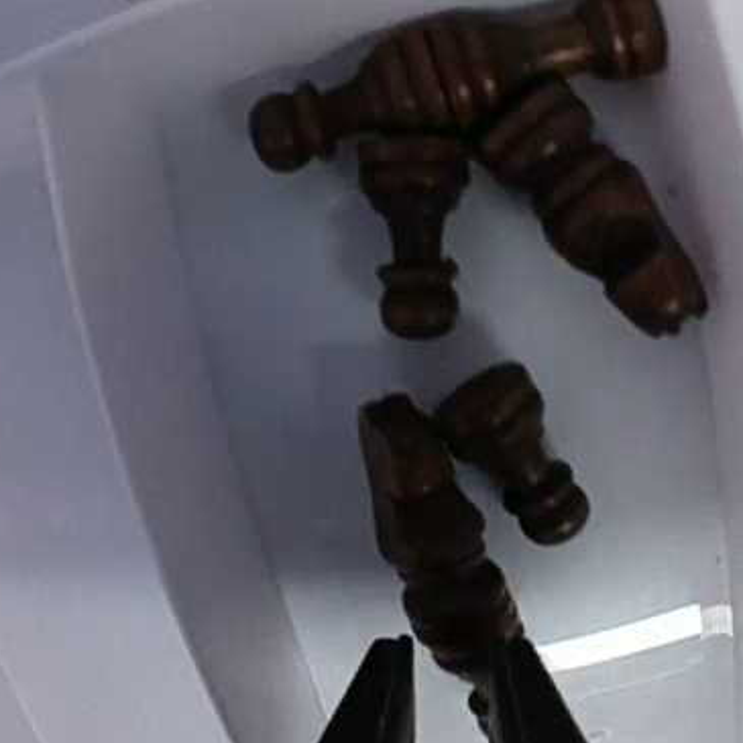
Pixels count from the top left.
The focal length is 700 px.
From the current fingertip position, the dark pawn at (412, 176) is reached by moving 0.5 centimeters to the left, 6.5 centimeters up and 2.6 centimeters forward.
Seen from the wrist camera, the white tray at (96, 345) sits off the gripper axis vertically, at 5.0 centimeters up.
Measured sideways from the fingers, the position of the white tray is 4.4 centimeters to the left.
